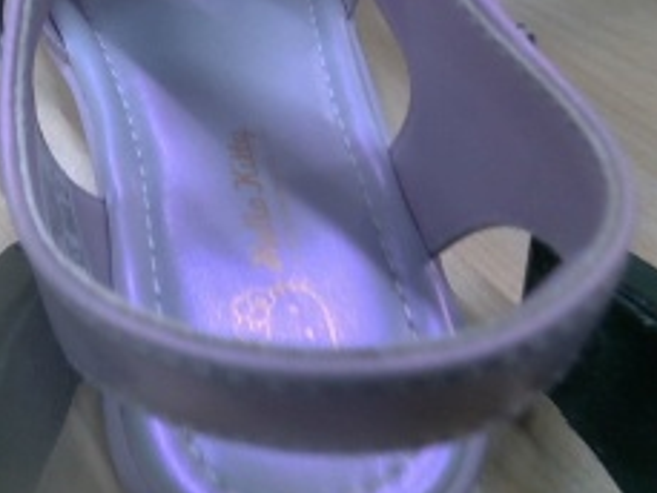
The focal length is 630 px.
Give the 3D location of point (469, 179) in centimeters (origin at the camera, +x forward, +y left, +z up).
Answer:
(8.5, -1.8, 0.9)

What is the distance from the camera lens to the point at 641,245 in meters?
0.123

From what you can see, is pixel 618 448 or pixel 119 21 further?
pixel 119 21

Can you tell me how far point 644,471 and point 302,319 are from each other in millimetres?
44

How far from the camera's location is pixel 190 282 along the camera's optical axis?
3.55 inches

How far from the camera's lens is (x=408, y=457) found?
0.265 feet

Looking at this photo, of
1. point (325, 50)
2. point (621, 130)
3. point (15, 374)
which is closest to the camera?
point (15, 374)

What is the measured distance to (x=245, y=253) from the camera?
9.3 cm

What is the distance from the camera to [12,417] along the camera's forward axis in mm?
62

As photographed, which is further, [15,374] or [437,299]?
[437,299]

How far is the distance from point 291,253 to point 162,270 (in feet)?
0.063

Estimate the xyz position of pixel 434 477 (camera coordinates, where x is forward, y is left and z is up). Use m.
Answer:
(0.080, -0.013, -0.029)

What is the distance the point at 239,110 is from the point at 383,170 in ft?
0.085

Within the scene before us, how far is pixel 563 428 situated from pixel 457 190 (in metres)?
0.045

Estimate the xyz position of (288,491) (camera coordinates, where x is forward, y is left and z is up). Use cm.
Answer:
(7.7, 0.5, -3.0)

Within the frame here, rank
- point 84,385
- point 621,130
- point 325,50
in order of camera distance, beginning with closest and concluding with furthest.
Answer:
point 84,385 → point 325,50 → point 621,130

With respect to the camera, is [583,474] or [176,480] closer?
[176,480]

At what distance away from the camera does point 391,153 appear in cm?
9.8

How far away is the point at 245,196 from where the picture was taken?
0.096m

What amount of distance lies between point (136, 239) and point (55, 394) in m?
0.026

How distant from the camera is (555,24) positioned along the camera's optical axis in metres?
0.150

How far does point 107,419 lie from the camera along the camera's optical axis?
0.087m
